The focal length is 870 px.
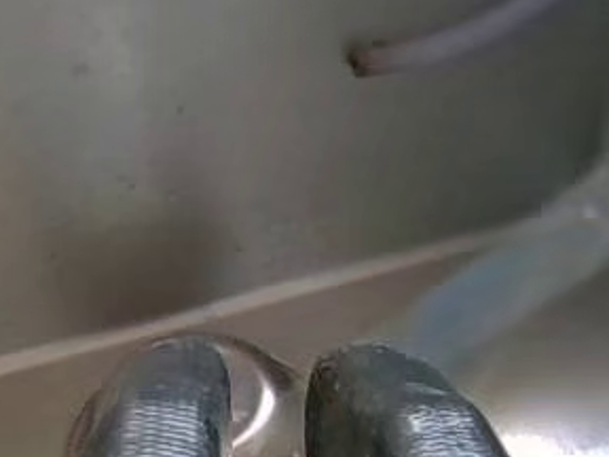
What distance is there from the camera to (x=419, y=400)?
0.08 m

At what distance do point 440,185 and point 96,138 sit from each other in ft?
0.56

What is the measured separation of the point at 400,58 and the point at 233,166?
3.29 inches

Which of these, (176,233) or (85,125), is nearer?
(85,125)

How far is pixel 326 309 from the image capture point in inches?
16.60

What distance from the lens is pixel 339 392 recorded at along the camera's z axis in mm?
84

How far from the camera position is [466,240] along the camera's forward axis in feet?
1.48

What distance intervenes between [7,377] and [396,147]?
21.4 centimetres

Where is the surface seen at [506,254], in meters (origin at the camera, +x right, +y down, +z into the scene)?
(0.102, 0.015, 0.448)

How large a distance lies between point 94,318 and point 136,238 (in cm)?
5.0

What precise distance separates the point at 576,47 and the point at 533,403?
16.0 centimetres

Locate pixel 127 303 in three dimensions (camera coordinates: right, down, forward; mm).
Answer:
(-86, 37, 402)

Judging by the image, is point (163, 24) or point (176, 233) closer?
point (163, 24)

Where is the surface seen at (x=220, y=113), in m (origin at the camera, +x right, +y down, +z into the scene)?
(-0.036, -0.047, 0.358)

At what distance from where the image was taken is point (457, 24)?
1.220 ft

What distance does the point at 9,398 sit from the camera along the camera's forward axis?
0.38 metres

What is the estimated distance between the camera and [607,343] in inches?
15.93

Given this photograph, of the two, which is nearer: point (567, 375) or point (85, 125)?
point (85, 125)

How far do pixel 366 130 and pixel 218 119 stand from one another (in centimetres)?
7.0

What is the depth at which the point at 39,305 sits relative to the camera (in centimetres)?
38.4

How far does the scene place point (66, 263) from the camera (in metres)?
0.38
